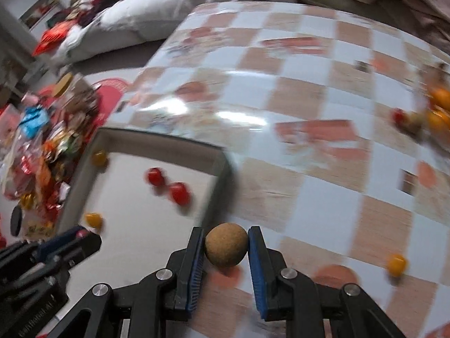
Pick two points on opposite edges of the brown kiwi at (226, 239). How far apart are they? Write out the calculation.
Real span ≈ 2.6 cm
Edges: (226, 222), (226, 269)
Span in the image = 269 − 222 = 47 px
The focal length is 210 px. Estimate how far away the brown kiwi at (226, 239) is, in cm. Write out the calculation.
Depth = focal length × real span ÷ span in the image = 210 × 2.6 ÷ 47 = 11.6 cm
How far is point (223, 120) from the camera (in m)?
0.254
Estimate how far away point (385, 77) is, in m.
0.214
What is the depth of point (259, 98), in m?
0.251
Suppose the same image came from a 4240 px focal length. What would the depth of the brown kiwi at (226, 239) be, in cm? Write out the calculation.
Depth = focal length × real span ÷ span in the image = 4240 × 2.6 ÷ 47 = 234.6 cm
